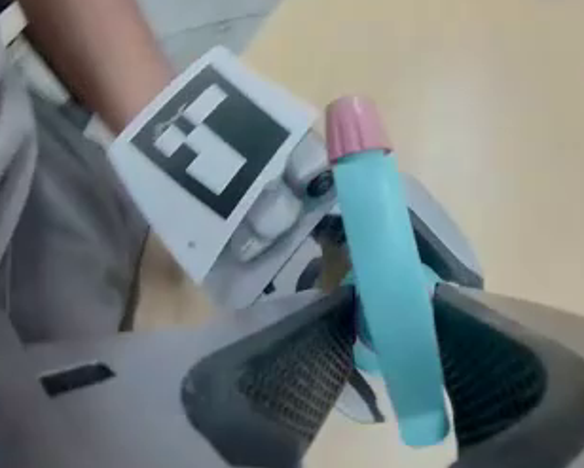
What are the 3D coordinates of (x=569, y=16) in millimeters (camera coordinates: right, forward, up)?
(595, 308, 472)

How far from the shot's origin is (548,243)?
0.269m

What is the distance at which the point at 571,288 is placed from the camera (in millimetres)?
248

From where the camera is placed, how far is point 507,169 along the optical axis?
0.307m

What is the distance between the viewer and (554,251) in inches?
10.41

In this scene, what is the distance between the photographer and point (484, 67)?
348 mm

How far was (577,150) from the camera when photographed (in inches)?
10.71

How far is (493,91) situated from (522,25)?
229mm

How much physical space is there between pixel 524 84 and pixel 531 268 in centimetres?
31.4

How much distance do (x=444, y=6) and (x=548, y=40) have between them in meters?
0.237

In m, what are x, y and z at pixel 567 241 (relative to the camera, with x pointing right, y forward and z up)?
(0.338, 0.259, -0.033)

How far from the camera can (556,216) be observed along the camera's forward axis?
0.887 feet

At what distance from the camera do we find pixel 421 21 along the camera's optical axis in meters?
0.405

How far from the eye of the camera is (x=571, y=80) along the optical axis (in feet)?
0.949

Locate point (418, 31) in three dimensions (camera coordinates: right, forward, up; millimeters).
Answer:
(211, 401, 370)
